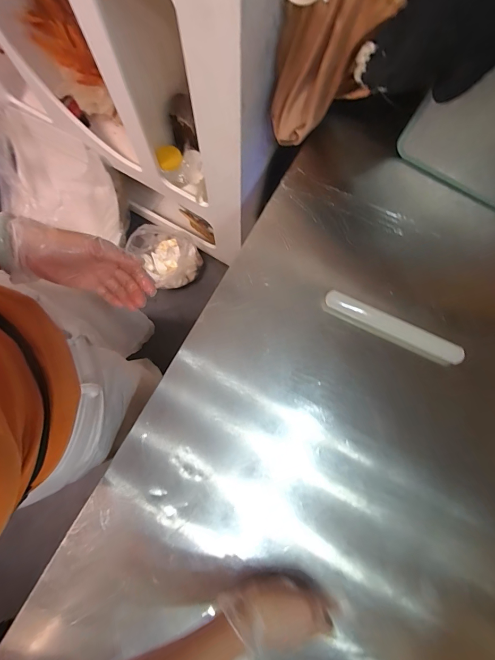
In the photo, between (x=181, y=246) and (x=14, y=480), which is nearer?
(x=14, y=480)

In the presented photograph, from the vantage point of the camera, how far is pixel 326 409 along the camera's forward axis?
1633 millimetres

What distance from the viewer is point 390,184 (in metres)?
0.64

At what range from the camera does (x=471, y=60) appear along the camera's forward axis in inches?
15.36

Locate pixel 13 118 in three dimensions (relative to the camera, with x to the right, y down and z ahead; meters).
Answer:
(-0.836, -0.756, 1.205)

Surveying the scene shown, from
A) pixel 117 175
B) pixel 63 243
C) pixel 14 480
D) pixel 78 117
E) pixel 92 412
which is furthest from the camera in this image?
pixel 117 175

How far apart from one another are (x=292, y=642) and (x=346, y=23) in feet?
2.65

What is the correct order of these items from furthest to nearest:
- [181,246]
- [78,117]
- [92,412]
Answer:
[181,246] → [78,117] → [92,412]

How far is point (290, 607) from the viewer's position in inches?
16.53

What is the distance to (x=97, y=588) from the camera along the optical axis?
46.4 centimetres

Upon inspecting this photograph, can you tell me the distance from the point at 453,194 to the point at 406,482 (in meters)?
1.21

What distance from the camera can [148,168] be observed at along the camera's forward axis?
106.5 cm

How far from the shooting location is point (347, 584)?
3.447 feet

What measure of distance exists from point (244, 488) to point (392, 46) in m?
2.14

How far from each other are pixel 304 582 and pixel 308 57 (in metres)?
0.77

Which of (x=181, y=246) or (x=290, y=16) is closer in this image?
(x=290, y=16)

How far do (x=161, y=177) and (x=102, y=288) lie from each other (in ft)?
2.43

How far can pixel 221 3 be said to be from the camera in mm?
463

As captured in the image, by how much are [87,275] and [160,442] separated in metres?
1.41

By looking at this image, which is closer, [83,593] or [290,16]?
[83,593]

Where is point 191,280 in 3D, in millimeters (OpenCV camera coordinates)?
(-231, -205, 1392)

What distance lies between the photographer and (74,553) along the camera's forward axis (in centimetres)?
47.1

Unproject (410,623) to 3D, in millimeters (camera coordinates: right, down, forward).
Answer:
(428, 769, 886)
